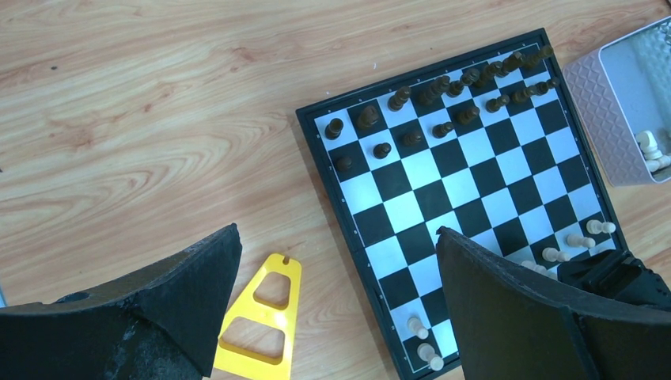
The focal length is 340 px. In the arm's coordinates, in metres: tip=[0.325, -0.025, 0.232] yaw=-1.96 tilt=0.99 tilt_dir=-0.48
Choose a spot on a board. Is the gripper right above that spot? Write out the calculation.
Board: at (499, 181)
Going straight down, the gripper lands at: (311, 228)
Gap right in the image ≈ 0.210 m
Gap up in the image ≈ 0.055 m
Image right, in the arm's axes = (cos(yaw), sin(yaw)) = (cos(-1.96), sin(-1.96)) = (-0.379, -0.925)
Image up, in the arm's axes = (-sin(yaw), cos(yaw)) = (0.925, -0.379)
Move = gap right · image right + gap up · image up = 0.210 · (-0.379, -0.925) + 0.055 · (0.925, -0.379) = (-0.029, -0.215) m
Target = tip + move = (0.325, -0.025) + (-0.029, -0.215) = (0.296, -0.240) m
Length of the move = √((-0.029)² + (-0.215)²) = 0.217 m
Lined up (within 0.02 m)? 0.217 ≥ 0.02, so no
